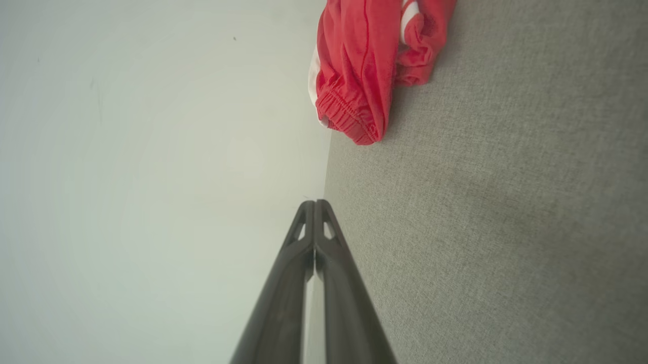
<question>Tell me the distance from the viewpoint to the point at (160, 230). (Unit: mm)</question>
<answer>The depth is 661 mm.</answer>
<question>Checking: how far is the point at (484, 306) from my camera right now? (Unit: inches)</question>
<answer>Maybe 5.3 in.</answer>
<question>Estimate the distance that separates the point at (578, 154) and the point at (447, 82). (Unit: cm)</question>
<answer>8.9 cm</answer>
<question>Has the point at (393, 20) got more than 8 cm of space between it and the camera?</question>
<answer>Yes</answer>
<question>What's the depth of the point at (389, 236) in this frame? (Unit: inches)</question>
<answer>Its depth is about 8.4 in.</answer>
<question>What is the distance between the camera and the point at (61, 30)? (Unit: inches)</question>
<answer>18.3 in or so.</answer>
